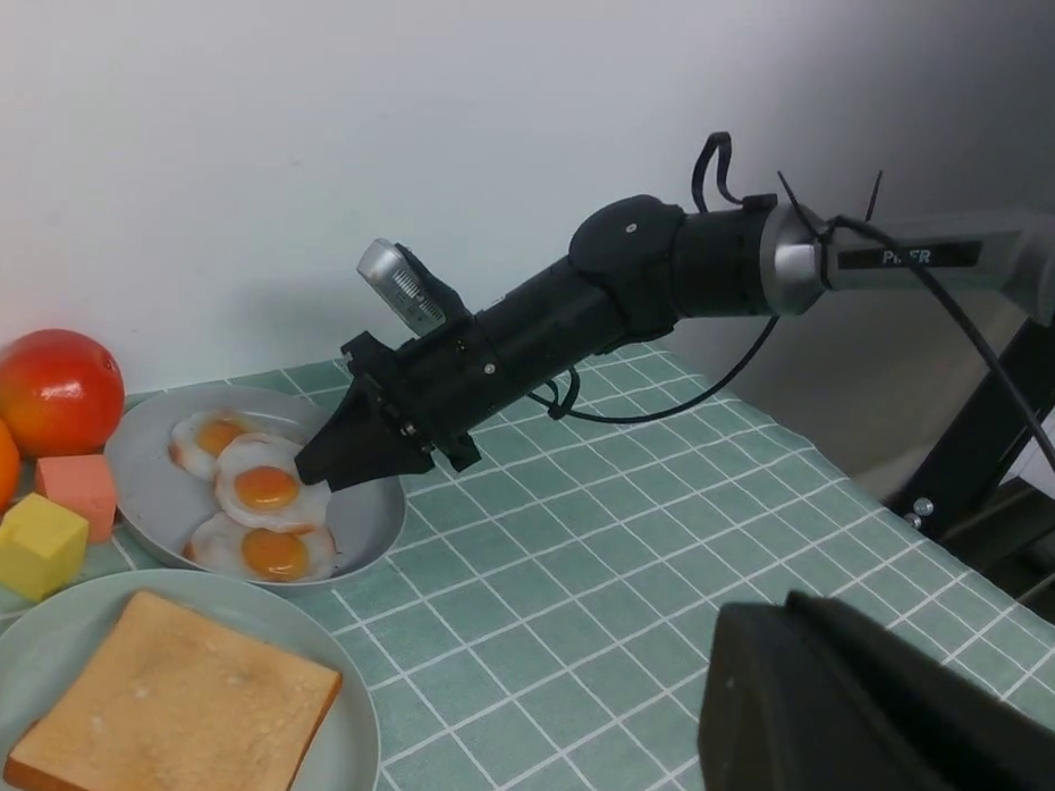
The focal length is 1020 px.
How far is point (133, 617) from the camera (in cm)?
51.5
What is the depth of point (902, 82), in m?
1.09
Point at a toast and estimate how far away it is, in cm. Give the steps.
Position in the image: (174, 735)
Edge pixels: (73, 685), (293, 779)
Size in pixels = √((293 - 73)² + (779 - 685)²) = 239 px
Actual size ≈ 11.0 cm
Depth = focal length × actual size / size in pixels = 1020 × 11.0 / 239 = 46.9 cm
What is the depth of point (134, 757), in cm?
45.2
